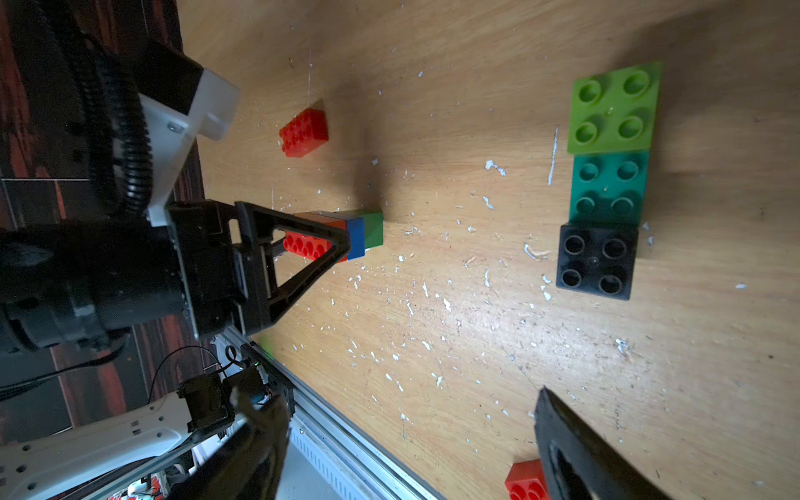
The breadth of the loose red long brick is about 0.040 m.
